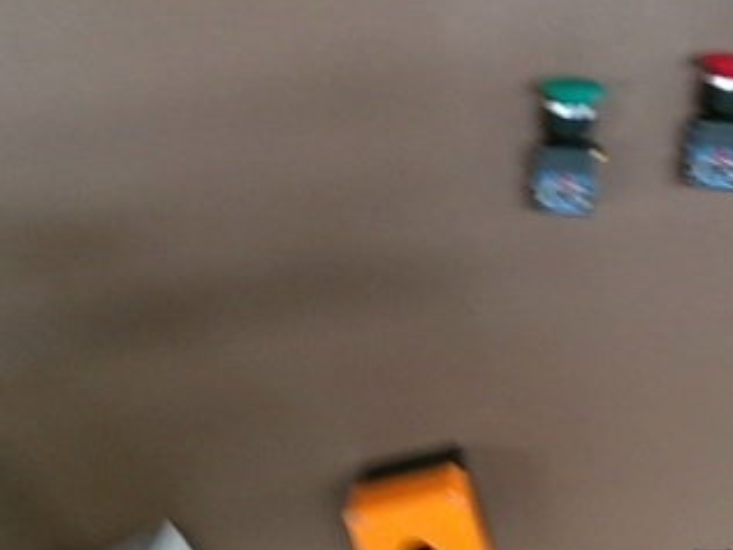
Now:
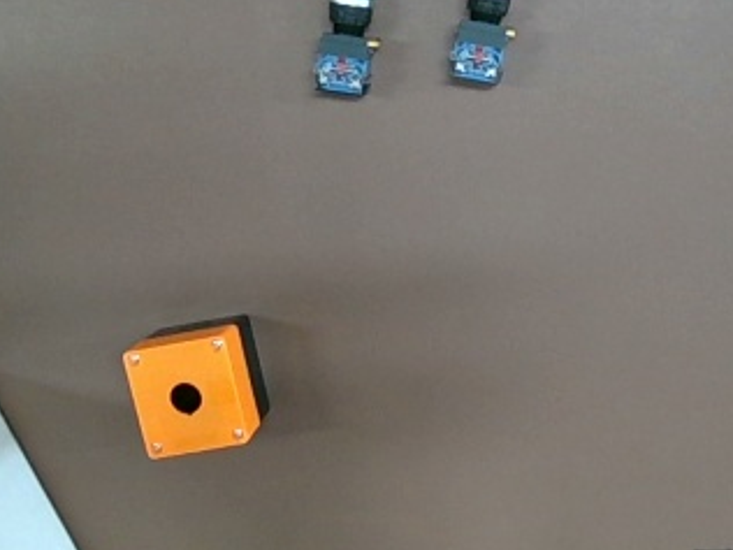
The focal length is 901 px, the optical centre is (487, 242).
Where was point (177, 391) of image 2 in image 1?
[409, 549]
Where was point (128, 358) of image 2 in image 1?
[351, 514]
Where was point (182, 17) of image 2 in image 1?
[371, 132]
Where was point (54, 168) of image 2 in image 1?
[237, 306]
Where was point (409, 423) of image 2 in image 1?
[640, 540]
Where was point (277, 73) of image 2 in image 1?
[483, 187]
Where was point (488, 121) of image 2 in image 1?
[725, 224]
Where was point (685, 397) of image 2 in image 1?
out of view
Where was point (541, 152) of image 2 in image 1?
out of view
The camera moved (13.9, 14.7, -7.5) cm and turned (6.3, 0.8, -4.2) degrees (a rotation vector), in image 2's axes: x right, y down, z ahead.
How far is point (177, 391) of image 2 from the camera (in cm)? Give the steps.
In image 1: (409, 549)
Lens distortion: small
With the camera's turn undone = (409, 549) rotated by (-6.3, -0.8, 4.2) degrees = (365, 657)
Shift in y = 657 - 391 = 266 px
Pixels from centre = 657 - 242 = 415 px
Depth = (focal length × move down - pixels from centre × move ahead) / shift = (901 × 14.7 - 415 × (-7.5)) / 266 = (13244.7 - (-3112.5)) / 266 = 16357.2 / 266 = 61.5 cm
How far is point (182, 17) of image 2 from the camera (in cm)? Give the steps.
In image 1: (371, 132)
Lens distortion: small
With the camera's turn undone = (371, 132) rotated by (-6.3, -0.8, 4.2) degrees = (364, 223)
Shift in y = 223 - 17 = 206 px
Pixels from centre = 223 - 242 = -19 px
Depth = (focal length × move down - pixels from centre × move ahead) / shift = (901 × 14.7 - (-19) × (-7.5)) / 206 = (13244.7 - 142.5) / 206 = 13102.2 / 206 = 63.6 cm
